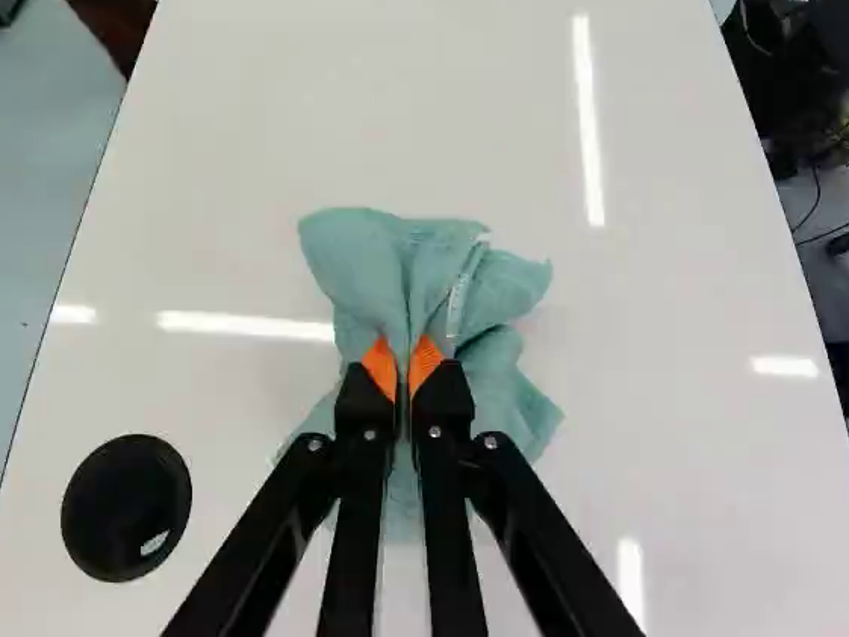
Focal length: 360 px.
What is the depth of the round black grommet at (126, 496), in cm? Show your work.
Physical span ~ 9.0 cm
Opposite edges: (126, 435), (126, 581)
Span in the image = 581 - 435 = 146 px
Distance = focal length * physical span / span in the image = 360 * 9.0 / 146 = 22.2 cm
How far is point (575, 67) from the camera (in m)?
0.35
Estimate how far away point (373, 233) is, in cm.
20.8
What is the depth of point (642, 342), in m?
0.27
